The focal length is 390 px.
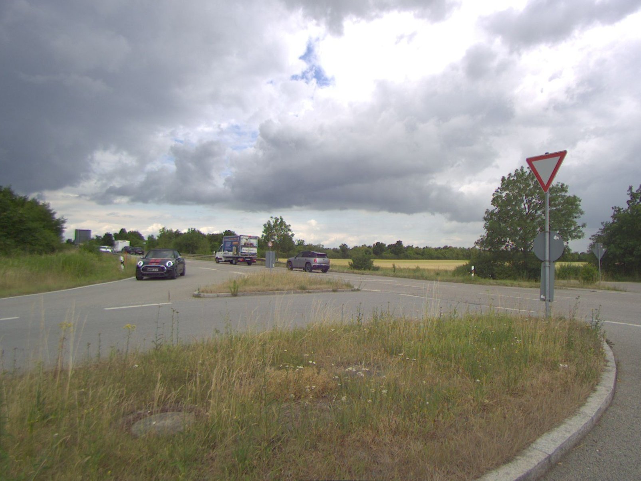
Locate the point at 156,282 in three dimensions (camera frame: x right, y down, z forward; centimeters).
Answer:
(-648, 159, 1602)

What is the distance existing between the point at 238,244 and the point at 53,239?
51.7 ft

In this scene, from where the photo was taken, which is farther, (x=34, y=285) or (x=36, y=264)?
(x=36, y=264)

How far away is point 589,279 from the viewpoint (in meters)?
24.9

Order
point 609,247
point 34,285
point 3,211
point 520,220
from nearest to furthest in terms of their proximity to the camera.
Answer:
point 34,285 < point 520,220 < point 3,211 < point 609,247

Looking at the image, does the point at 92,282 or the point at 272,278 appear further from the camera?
the point at 92,282

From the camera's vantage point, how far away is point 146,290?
13003 millimetres

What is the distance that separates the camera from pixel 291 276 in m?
15.0

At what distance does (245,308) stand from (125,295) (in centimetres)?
467

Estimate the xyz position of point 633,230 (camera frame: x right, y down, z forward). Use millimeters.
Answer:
(29822, -950, 36014)

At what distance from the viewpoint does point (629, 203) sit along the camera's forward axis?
1435 inches

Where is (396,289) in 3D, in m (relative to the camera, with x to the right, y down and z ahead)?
(2.85, 1.75, 14.63)

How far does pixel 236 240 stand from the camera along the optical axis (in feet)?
140

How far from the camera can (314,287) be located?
1378 centimetres

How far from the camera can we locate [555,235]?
2763 cm

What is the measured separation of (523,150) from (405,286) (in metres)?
9.22

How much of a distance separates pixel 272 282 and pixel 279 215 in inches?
1720

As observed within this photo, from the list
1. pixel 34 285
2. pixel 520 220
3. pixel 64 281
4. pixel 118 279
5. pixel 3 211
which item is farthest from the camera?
pixel 3 211

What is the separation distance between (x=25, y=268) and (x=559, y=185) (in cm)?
3296

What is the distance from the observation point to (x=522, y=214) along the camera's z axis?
30.0 meters

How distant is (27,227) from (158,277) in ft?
70.2

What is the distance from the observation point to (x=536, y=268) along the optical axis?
2912 centimetres
